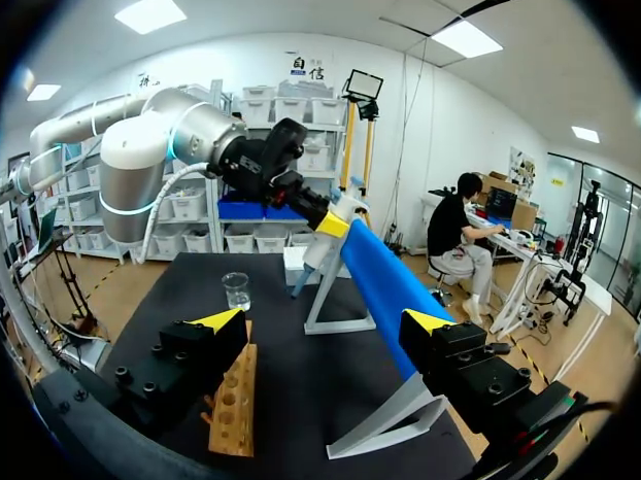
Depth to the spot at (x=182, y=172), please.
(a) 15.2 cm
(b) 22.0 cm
(b) 22.0 cm
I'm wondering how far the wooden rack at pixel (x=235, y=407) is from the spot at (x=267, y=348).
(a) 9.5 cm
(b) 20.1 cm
(b) 20.1 cm
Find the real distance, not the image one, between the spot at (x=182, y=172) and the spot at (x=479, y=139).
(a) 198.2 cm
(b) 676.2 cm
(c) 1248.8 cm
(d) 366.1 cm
(d) 366.1 cm
